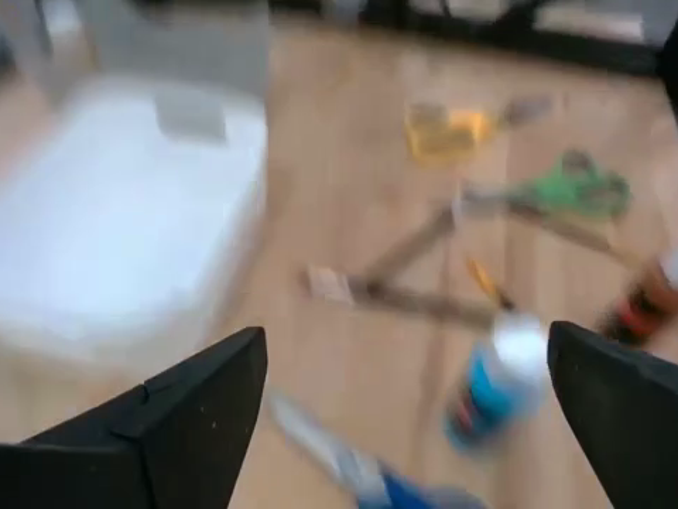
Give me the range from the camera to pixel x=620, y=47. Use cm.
Depth: 56.4 centimetres.
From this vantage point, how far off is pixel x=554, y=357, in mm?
Estimated at 101 millimetres.
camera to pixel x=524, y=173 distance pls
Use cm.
It's roughly 42.3 centimetres from the lens.
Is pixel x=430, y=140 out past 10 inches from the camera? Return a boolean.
True
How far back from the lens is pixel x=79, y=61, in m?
I'd estimate 0.387 metres.
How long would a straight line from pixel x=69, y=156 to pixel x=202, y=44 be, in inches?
~8.8 inches
